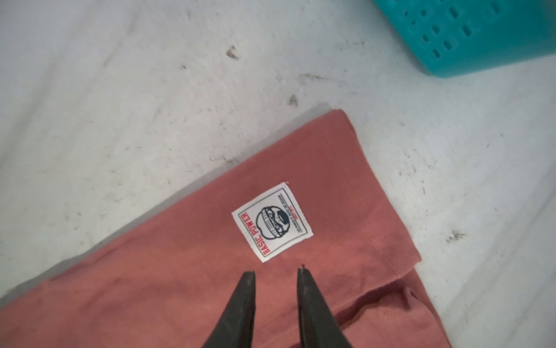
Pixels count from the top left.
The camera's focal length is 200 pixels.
- Sideways bump of the marble with the gripper: leading edge is right or left, camera view?
- left
- Is the teal basket seen at [462, 36] farther from the left or right edge of the photo?
- left
- Is the teal basket seen at [462, 36] closer to the image's left edge than to its right edge?
- no
- Would the marble survive a crop that discards everything to the left of the gripper?
- no
